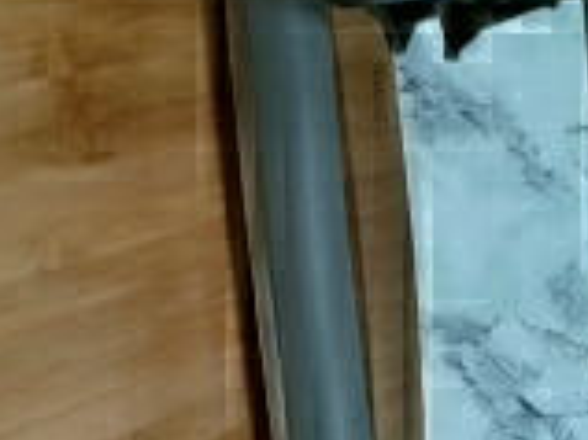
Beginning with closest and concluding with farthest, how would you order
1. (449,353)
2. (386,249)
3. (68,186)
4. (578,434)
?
(68,186)
(386,249)
(449,353)
(578,434)

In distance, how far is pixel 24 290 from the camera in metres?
0.170

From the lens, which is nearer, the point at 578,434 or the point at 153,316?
the point at 153,316

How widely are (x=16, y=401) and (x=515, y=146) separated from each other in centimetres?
16.6

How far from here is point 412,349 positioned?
0.767 feet

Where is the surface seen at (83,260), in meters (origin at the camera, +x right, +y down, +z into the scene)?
(-0.033, 0.006, 0.178)

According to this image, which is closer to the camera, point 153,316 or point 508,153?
point 153,316

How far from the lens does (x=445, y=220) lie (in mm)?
275

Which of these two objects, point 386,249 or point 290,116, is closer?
point 290,116

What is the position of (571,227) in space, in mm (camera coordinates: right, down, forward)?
(74, 2, 312)

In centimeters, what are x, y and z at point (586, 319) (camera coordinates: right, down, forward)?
(7.9, 2.7, 31.6)

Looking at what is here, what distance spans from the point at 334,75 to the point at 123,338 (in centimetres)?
5.8

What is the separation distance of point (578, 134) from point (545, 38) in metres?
0.029

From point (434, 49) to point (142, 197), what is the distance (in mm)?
111

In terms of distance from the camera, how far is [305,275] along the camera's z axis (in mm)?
191

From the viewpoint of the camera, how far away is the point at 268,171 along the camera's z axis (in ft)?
0.627

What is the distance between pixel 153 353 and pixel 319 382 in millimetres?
28

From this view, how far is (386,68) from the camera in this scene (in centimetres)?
23.1

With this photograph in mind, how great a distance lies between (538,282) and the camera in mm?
301

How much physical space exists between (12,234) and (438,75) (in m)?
0.135

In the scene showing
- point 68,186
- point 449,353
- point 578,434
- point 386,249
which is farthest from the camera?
point 578,434

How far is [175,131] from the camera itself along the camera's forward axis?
0.192 metres

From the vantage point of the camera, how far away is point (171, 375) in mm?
190
